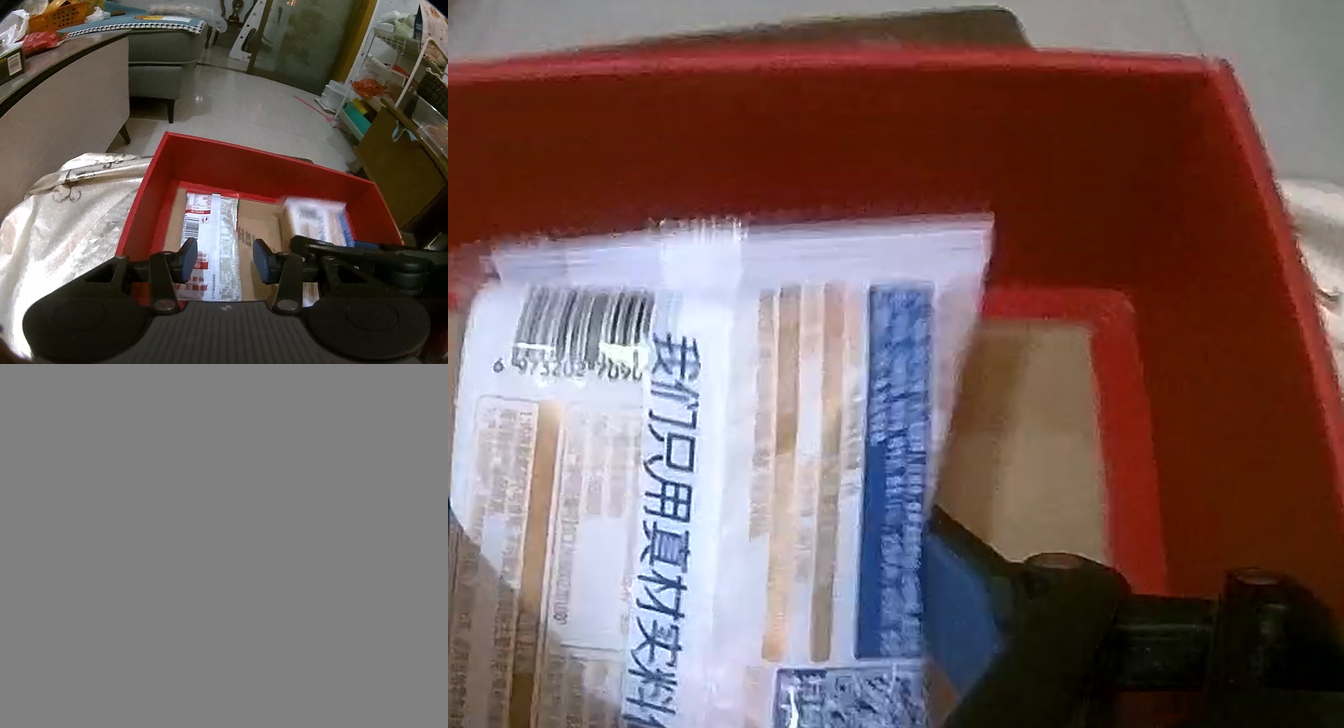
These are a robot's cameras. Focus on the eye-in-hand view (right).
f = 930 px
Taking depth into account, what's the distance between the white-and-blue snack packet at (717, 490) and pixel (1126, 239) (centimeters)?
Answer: 10.9 centimeters
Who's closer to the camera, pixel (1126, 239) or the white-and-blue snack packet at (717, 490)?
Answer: the white-and-blue snack packet at (717, 490)
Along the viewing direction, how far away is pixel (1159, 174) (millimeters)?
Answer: 182 millimeters
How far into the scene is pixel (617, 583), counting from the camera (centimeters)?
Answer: 12.7 centimeters
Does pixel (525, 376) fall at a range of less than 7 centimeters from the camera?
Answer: no
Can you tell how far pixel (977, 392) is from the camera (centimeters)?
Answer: 20.4 centimeters
